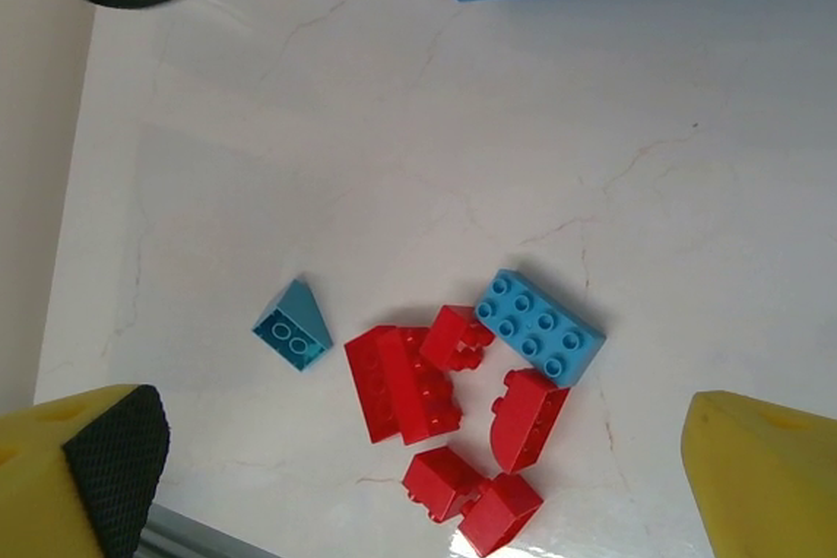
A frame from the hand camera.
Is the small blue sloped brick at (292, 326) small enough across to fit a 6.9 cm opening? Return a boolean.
True
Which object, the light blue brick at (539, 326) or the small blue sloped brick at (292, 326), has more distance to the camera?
small blue sloped brick
